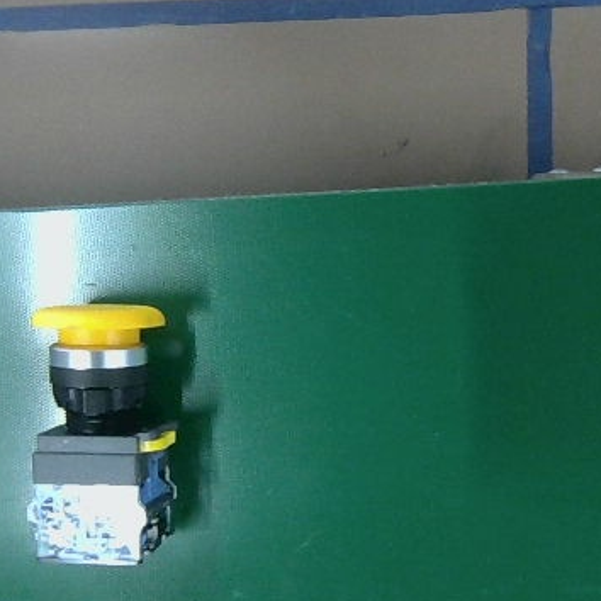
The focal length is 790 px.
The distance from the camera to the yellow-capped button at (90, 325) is 0.244 metres.
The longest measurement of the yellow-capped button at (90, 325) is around 0.038 metres.
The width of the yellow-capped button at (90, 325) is 0.014 metres.
